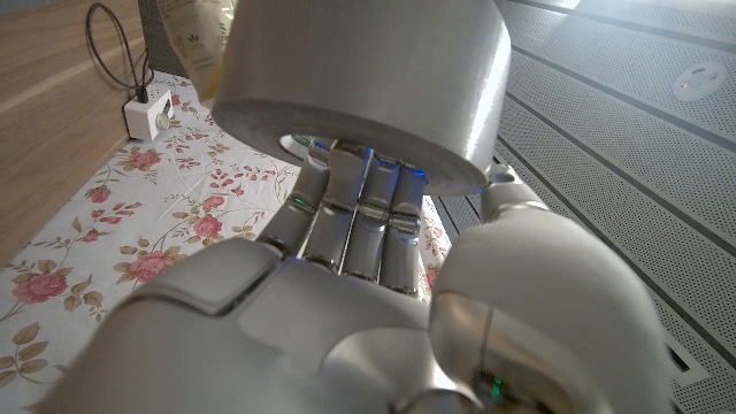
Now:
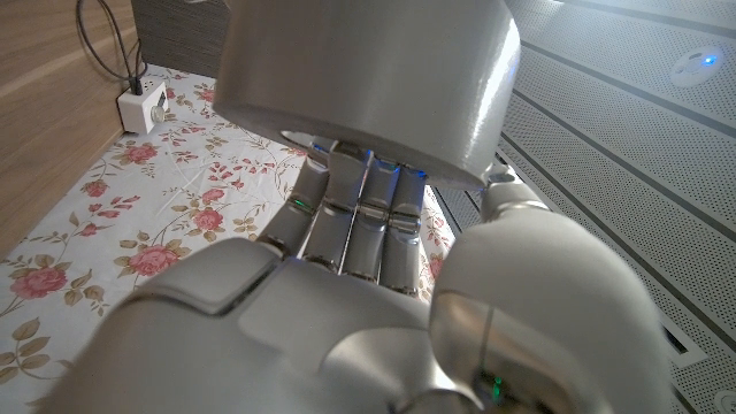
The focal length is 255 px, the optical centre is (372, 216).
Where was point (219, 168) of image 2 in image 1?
[220, 175]
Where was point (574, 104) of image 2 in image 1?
[576, 115]
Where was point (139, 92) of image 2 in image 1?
[145, 100]
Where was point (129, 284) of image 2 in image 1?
[127, 290]
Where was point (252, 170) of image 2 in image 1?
[253, 178]
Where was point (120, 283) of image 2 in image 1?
[118, 289]
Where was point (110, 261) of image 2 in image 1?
[110, 267]
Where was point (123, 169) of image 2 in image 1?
[126, 175]
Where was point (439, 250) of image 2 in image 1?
[437, 260]
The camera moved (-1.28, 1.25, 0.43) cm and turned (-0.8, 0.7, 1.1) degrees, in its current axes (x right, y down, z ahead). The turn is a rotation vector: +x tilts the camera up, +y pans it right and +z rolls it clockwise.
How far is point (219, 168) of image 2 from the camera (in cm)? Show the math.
Same point in image 1: (220, 175)
Lens distortion: small
Without the rotation = (220, 175) rotated by (0.8, -0.7, -1.1) degrees = (215, 174)
Shift in y = 174 - 168 = 6 px, too small to triangulate
Depth ~ 60.4 cm
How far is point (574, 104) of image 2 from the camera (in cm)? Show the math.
Same point in image 1: (576, 115)
Lens distortion: small, but non-square pixels can throw off triangulation
Depth ~ 113.4 cm
